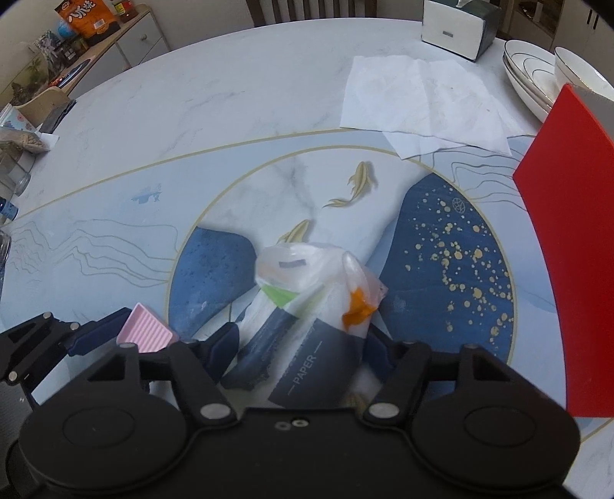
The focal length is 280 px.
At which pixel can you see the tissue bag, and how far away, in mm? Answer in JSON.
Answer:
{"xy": [307, 307], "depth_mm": 111}

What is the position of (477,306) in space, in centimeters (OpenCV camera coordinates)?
(11.5, 2.9, 15.9)

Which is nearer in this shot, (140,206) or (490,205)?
(490,205)

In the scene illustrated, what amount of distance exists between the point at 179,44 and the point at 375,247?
3.891ft

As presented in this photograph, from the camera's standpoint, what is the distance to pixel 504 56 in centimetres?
19.8

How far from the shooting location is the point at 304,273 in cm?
11.9

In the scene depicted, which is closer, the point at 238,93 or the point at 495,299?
the point at 495,299

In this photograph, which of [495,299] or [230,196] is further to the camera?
[230,196]

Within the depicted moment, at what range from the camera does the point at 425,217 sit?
0.615 ft

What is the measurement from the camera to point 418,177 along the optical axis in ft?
0.657

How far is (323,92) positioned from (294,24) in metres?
0.223

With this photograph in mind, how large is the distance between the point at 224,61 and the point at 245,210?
0.879 feet

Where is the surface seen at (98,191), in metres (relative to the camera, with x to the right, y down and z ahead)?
(-0.226, -0.078, 0.253)

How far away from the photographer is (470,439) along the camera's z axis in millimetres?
42

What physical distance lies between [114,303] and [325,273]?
0.604 feet

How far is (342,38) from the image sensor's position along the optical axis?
30.0cm

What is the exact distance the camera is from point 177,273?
0.651ft

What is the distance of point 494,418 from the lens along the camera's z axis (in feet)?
0.152
